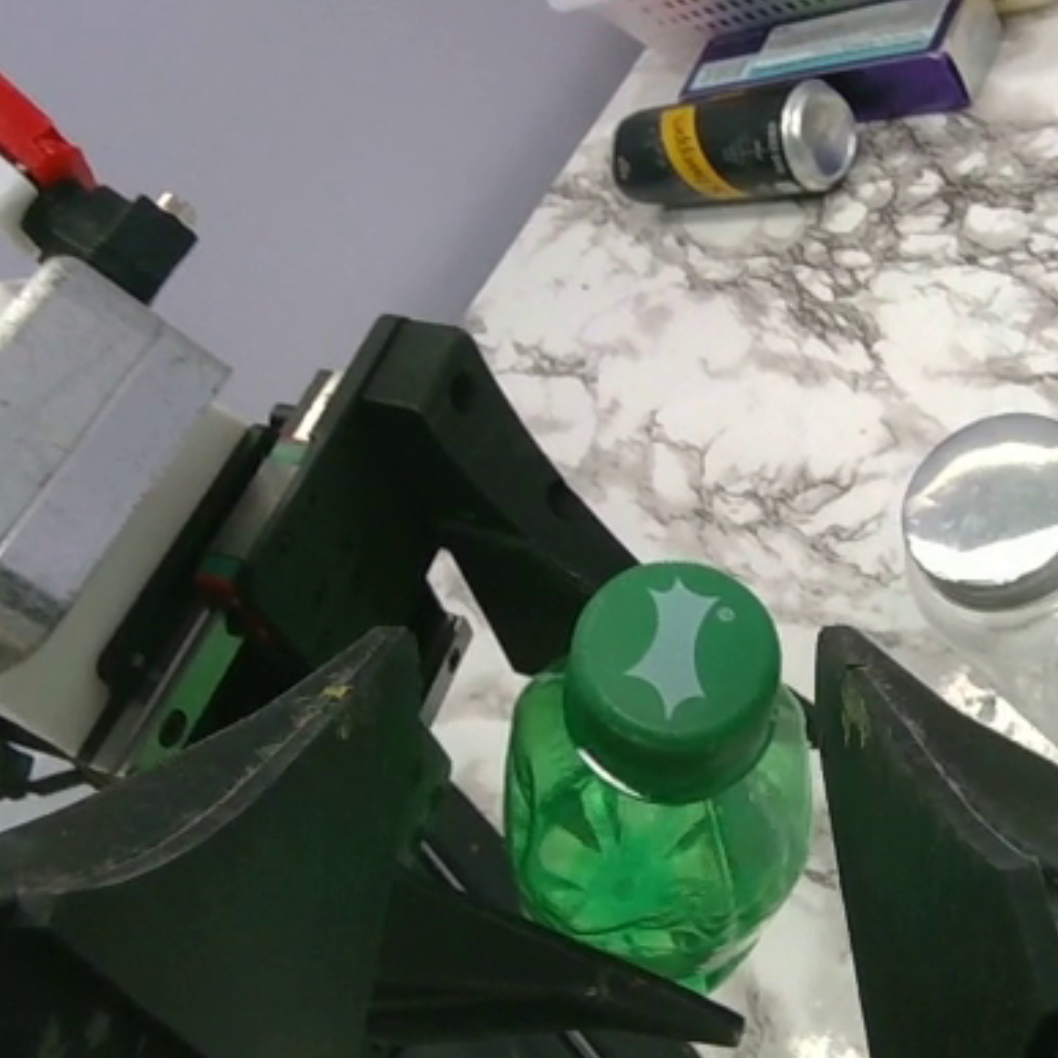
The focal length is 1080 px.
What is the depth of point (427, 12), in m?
0.72
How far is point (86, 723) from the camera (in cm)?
15.8
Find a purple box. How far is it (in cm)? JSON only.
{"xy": [903, 56], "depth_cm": 53.4}
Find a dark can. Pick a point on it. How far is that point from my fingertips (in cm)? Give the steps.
Where the fingertips would meet: pixel (614, 656), depth: about 14.9 cm
Dark can: pixel (780, 140), depth: about 54.8 cm
Forward = object depth - fingertip depth = 54.8 - 14.9 = 39.9 cm
Right of the fingertips: about 6.9 cm
Down from the fingertips: about -21.1 cm
Straight-line distance = sqrt(forward^2 + right^2 + down^2) = sqrt(39.9^2 + 6.9^2 + (-21.1)^2) = 45.7 cm
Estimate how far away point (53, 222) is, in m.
0.13
